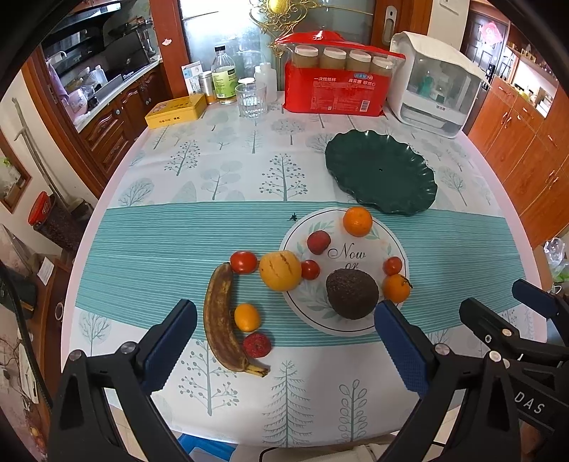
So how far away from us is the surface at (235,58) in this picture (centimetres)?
47 centimetres.
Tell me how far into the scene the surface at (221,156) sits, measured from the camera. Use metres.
0.43 metres.
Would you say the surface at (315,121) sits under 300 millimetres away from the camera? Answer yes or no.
No.
